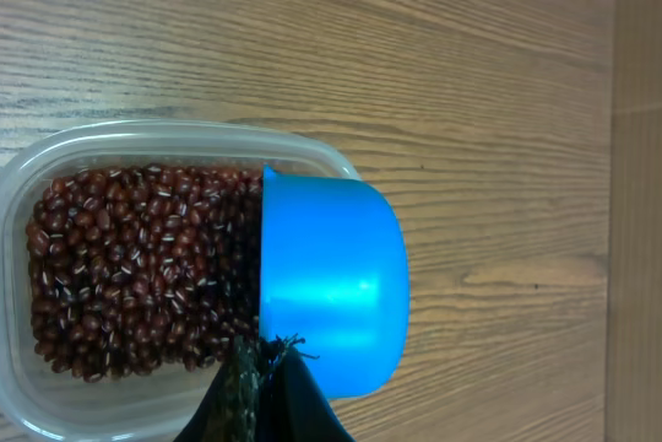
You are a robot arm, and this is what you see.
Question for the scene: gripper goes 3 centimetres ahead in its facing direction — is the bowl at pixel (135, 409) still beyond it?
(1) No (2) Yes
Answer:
(2) Yes
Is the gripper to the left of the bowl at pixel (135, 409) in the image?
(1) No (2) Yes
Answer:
(1) No
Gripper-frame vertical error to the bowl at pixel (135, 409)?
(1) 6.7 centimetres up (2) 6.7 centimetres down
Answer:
(2) 6.7 centimetres down
